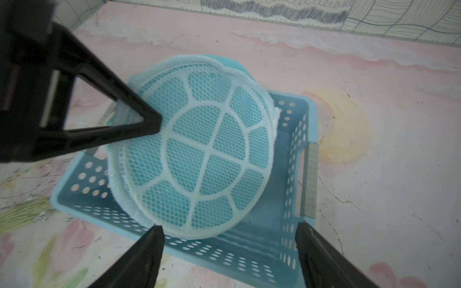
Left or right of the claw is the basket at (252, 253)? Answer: The answer is right.
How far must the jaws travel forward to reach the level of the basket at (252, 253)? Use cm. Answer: 6.9 cm along the approach axis.
